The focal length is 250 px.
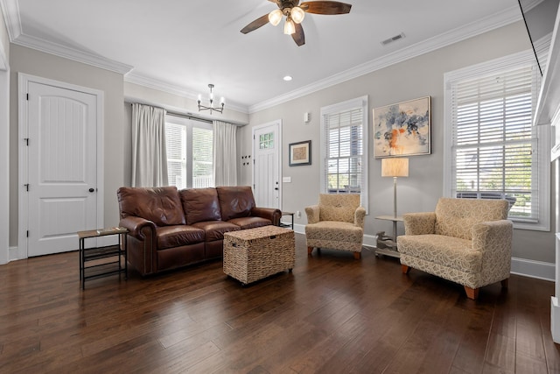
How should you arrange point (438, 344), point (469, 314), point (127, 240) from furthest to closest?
1. point (127, 240)
2. point (469, 314)
3. point (438, 344)

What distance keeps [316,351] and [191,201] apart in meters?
2.69

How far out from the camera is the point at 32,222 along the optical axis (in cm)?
333

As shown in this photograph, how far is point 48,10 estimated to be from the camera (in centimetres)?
275

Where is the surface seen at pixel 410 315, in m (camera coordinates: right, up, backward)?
(0.97, -0.95, -1.88)

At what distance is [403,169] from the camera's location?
332 cm

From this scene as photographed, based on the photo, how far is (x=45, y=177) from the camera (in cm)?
343

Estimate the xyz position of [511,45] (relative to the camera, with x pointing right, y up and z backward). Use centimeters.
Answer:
(254, 155, -278)

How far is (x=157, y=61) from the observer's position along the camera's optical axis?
152 inches

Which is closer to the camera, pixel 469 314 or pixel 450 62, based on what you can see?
pixel 469 314

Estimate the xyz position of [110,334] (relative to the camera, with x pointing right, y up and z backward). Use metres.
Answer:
(-1.09, -0.95, -1.64)

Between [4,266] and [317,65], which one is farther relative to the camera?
[317,65]

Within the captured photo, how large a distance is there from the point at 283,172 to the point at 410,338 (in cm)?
402

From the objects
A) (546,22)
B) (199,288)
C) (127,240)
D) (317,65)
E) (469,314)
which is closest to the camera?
(546,22)

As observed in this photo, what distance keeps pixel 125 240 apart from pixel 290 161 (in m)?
3.27

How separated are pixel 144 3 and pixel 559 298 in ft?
13.7

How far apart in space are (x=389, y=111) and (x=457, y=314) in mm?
2756

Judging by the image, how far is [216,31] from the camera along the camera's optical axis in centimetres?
310

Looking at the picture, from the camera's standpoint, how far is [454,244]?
236 centimetres

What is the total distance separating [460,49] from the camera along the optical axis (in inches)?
123

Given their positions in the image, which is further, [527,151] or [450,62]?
[450,62]

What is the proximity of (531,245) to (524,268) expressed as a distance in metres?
0.26

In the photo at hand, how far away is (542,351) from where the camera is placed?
1482 millimetres
